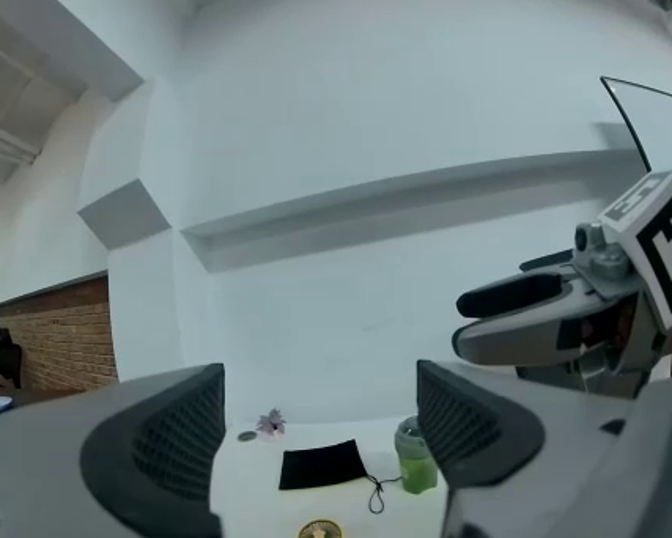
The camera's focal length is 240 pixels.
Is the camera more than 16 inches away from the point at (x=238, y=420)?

yes

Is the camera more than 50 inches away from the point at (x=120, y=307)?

no

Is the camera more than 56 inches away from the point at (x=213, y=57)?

no

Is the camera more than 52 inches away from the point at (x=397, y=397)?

no

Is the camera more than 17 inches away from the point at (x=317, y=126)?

yes

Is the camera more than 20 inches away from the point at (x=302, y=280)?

yes

